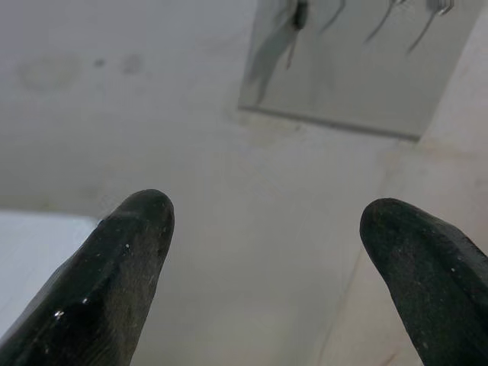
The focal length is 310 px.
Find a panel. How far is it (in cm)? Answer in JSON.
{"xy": [343, 76], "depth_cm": 41.8}
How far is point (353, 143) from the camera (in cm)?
47.0
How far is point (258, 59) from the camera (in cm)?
40.2
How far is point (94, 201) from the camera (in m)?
0.488
